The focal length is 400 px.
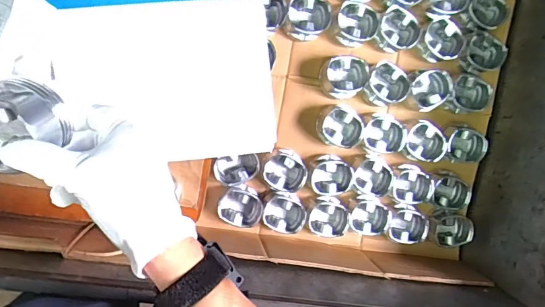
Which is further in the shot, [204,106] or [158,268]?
[204,106]

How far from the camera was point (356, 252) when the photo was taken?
0.72m

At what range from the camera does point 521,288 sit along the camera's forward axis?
63.8cm

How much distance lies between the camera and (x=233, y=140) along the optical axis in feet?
2.09

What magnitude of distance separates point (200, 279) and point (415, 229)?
0.55m

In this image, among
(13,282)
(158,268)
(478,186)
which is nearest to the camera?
(158,268)

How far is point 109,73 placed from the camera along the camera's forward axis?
0.59 m

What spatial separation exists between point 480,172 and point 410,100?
0.669 feet

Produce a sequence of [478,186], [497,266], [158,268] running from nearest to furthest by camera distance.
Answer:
[158,268], [497,266], [478,186]

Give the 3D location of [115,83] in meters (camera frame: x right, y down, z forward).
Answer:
(-0.232, -0.103, 0.595)

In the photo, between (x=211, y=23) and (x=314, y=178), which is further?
(x=314, y=178)

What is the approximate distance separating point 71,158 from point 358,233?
1.845ft

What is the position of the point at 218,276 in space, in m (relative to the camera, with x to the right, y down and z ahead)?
(-0.041, 0.093, 0.305)

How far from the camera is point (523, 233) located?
25.69 inches

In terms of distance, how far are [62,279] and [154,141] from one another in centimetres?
23.1

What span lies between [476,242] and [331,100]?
37.9cm

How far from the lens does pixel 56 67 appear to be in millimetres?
556

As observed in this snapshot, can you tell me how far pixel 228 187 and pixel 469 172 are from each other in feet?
1.54

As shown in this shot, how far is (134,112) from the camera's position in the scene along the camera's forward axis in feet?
2.01

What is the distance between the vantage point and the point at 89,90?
583 millimetres

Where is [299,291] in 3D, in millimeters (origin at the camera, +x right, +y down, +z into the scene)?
(37, 194, 568)

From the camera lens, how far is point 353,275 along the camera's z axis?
2.132 feet

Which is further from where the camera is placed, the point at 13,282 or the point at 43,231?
the point at 43,231
